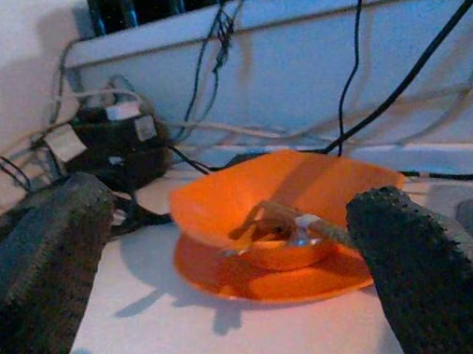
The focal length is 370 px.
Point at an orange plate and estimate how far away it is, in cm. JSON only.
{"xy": [223, 277], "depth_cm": 31.4}
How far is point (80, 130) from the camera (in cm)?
57.9
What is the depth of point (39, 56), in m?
0.69
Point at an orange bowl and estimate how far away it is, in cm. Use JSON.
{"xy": [314, 183], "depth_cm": 39.3}
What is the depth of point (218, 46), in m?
0.52
